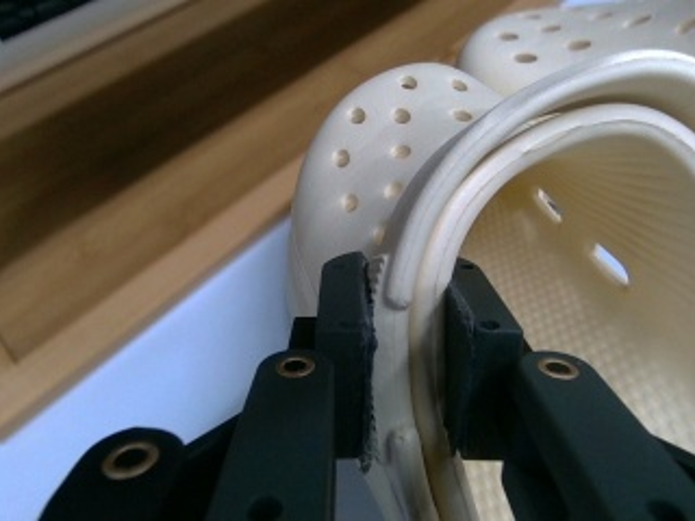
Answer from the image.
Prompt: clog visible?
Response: Yes.

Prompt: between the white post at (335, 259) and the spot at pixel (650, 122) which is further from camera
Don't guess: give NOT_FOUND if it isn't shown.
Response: NOT_FOUND

